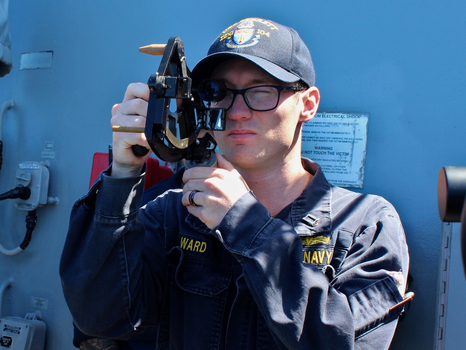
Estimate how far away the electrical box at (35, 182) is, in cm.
228.3
